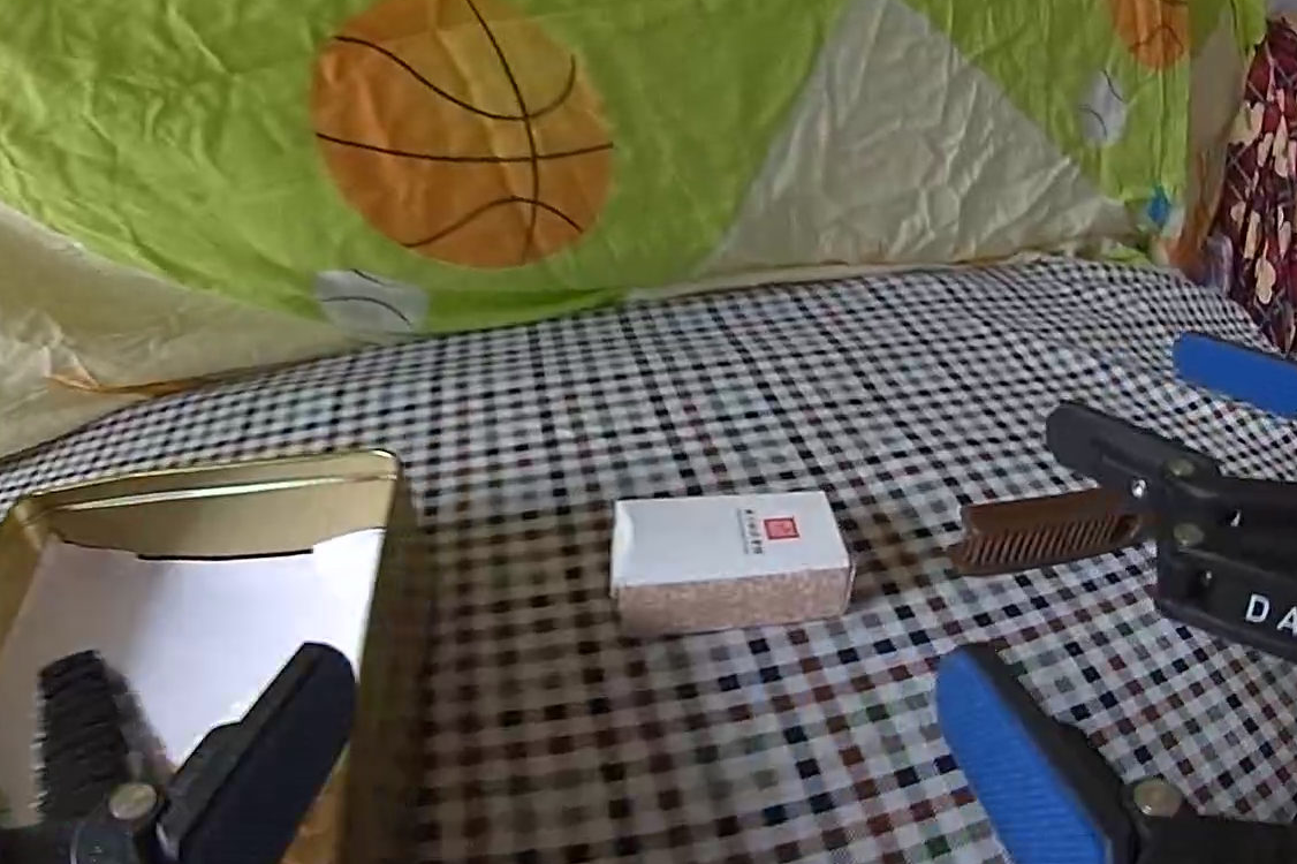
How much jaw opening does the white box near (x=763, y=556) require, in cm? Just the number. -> 4.5
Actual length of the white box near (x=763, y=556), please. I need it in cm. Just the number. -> 7.7
